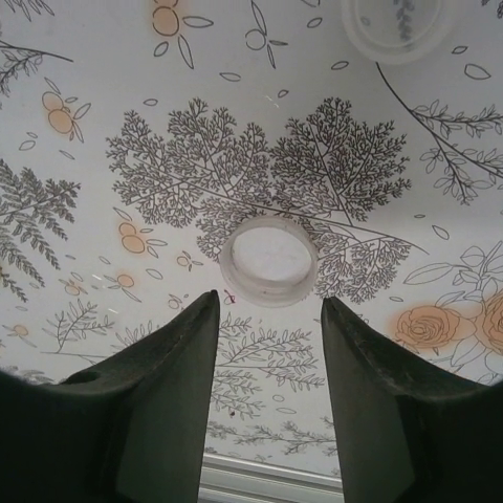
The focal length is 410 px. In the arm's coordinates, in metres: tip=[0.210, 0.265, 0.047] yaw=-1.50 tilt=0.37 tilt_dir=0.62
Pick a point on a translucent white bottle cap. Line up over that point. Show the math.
Translucent white bottle cap: at (268, 259)
Going straight down, the gripper lands at: (287, 249)
Gap right in the image: about -0.008 m
Gap up in the image: about -0.005 m
Image right, in the arm's axes = (cos(yaw), sin(yaw)) = (cos(-1.50), sin(-1.50)) = (0.071, -0.997)
Image up, in the arm's axes = (-sin(yaw), cos(yaw)) = (0.997, 0.071)
Move = gap right * image right + gap up * image up = -0.008 * (0.071, -0.997) + (-0.005) * (0.997, 0.071) = (-0.006, 0.008) m
Goal = tip + move = (0.210, 0.265) + (-0.006, 0.008) = (0.204, 0.273) m
Length of the move = sqrt((-0.006)^2 + 0.008^2) = 0.010 m
Lined up already (within 0.02 m)? 0.010 < 0.02, so yes
